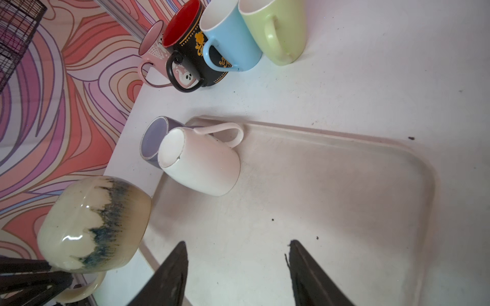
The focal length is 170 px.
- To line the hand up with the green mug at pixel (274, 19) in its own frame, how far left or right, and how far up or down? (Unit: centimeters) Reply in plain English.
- The sideways and vertical offset from the gripper's axis to the green mug at pixel (274, 19) is 5.3 cm to the right and 13.1 cm up.
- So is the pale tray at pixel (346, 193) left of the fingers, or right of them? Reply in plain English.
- With respect to the fingers, the pale tray at pixel (346, 193) is located on the right.
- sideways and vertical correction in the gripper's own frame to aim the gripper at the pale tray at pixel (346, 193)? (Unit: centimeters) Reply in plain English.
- The sideways and vertical offset from the gripper's axis to the pale tray at pixel (346, 193) is 12.2 cm to the right and 3.3 cm down.
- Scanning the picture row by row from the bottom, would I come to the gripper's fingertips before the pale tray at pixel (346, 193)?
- Yes.
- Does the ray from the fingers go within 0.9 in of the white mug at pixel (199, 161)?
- no
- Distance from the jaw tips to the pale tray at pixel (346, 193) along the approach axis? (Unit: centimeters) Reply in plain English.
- The axial distance from the jaws to the pale tray at pixel (346, 193) is 8.4 cm.
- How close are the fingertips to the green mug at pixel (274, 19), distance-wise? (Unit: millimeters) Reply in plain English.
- Right now, the green mug at pixel (274, 19) is 245 mm from the gripper tips.
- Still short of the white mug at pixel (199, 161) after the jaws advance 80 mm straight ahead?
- yes
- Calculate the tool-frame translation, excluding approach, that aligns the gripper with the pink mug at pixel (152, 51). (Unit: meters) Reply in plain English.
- To line the gripper up with the pink mug at pixel (152, 51) in its own frame, it should move 0.168 m to the left and 0.103 m up.
